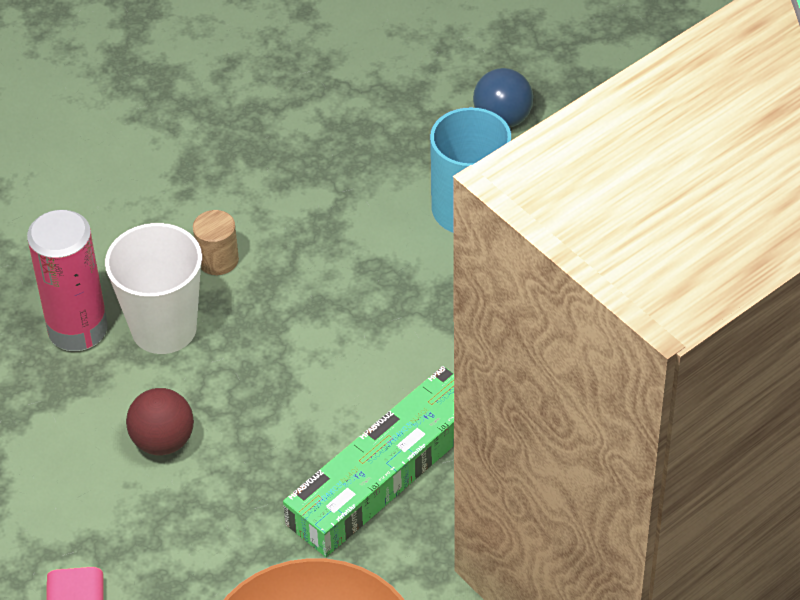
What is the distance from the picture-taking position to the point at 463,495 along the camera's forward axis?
179.7 centimetres

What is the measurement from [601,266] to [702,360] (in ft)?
0.289

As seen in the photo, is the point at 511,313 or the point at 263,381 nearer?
the point at 511,313

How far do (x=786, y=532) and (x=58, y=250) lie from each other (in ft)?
2.118

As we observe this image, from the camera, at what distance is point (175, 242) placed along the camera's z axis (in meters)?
2.022

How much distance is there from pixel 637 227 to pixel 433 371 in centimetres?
54.9

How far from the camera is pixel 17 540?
192.0 centimetres

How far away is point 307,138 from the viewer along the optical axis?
220.7cm

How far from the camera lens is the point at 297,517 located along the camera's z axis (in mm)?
1896

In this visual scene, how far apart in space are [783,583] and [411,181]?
56.9 centimetres

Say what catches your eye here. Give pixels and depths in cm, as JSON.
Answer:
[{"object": "box", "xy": [375, 466], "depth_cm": 191.7}, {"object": "can", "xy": [68, 279], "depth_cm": 196.9}]

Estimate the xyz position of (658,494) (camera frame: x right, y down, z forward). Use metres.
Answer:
(0.172, 0.129, 1.548)

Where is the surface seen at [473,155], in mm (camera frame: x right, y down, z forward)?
(68, -133, 2142)

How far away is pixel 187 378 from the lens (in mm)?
2025

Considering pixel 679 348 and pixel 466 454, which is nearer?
pixel 679 348

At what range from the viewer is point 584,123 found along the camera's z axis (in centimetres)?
156.2

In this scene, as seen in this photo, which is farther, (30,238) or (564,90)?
(564,90)

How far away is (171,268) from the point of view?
6.710 ft
